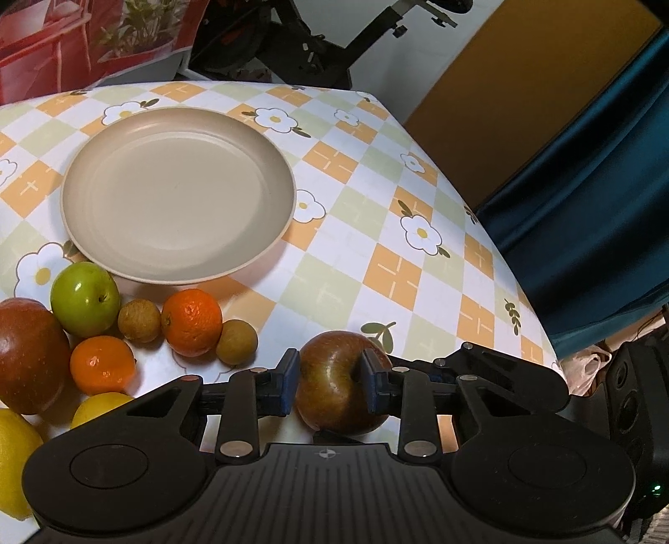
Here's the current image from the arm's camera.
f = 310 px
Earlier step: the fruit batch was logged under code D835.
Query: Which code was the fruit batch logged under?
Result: D835
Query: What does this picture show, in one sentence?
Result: A black gripper holds a reddish round fruit over a table with a checked floral tablecloth, an empty plate and an assortment of fruit.
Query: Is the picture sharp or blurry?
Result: Mostly sharp and clear
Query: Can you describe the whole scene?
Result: A table covered with a pastel checked, flowered cloth holds an empty beige plate and a group of green, orange, brown, yellow and reddish fruits on the left. A black gripper at the bottom has a reddish fruit between its jaws. Behind the table are part of a black exercise machine, a brown panel and a dark teal curtain.
Query: Which of the beige plate located at <178, 195> and the dark red apple located at <334, 384> is at the front, depth-wise?
Result: It's the dark red apple.
